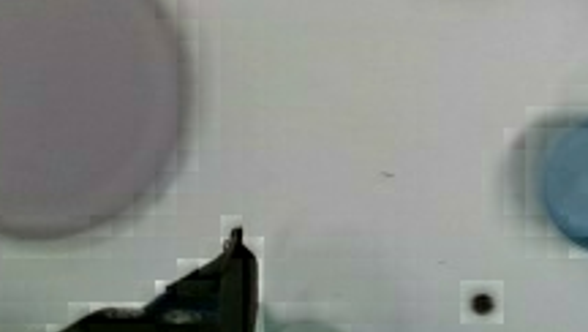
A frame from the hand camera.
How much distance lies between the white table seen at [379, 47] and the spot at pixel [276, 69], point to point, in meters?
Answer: That's roughly 0.077 meters.
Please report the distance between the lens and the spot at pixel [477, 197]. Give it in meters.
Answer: I'd say 0.611 meters.
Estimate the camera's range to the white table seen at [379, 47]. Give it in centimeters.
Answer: I'd say 60.3 centimeters.
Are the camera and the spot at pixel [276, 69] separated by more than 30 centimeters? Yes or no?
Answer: Yes.
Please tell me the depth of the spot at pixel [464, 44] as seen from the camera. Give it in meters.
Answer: Its depth is about 0.612 meters.
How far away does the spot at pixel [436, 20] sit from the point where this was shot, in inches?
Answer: 23.9 inches.
